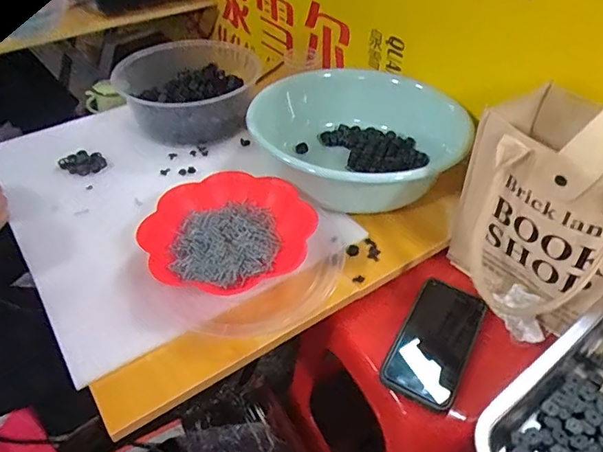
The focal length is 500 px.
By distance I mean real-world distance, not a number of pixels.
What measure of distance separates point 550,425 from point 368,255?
27.8 cm

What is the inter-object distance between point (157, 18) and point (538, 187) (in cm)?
109.0

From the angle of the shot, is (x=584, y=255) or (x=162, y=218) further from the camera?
(x=162, y=218)

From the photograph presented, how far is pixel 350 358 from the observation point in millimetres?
600

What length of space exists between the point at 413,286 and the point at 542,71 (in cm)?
37.6

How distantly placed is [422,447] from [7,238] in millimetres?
537

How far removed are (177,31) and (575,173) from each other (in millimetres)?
1224

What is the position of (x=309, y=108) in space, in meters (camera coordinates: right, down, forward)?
(0.011, -0.171, 0.724)

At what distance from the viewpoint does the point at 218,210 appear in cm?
63.7

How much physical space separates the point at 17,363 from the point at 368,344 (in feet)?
1.433

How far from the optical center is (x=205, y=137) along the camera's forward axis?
0.783m

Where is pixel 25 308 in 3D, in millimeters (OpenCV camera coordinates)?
(-333, 99, 600)

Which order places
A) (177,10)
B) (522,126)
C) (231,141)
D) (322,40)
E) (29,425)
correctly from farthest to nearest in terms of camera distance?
(177,10) > (322,40) > (231,141) > (29,425) > (522,126)

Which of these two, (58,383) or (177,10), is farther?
(177,10)

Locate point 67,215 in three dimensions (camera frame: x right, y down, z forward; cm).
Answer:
(-32.4, -1.5, 68.7)

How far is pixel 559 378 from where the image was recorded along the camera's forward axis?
1.410 ft

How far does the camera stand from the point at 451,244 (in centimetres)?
64.4

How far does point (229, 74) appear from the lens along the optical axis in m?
0.916

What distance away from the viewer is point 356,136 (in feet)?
2.556

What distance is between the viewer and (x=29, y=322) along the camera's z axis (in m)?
0.610

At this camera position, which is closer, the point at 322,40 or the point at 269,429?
the point at 269,429

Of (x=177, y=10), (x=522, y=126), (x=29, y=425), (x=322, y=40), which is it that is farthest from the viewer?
(x=177, y=10)

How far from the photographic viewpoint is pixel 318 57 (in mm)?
949
